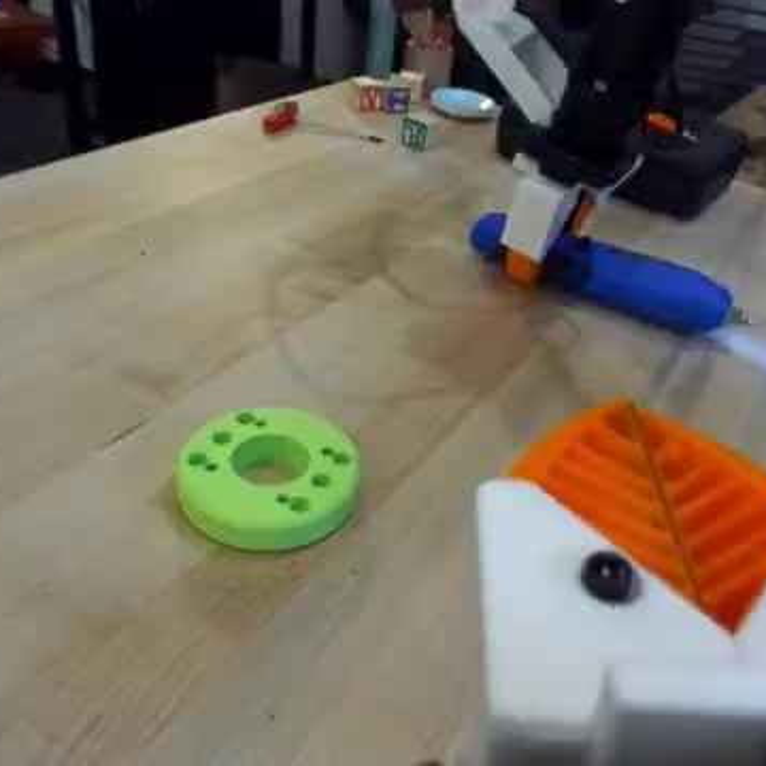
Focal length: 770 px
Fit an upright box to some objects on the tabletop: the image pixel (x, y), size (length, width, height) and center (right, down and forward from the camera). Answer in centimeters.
1. green plastic disc: [264, 479], [8.5, 7.9, 2.1], [-5.6, 5.0, 38.5] cm

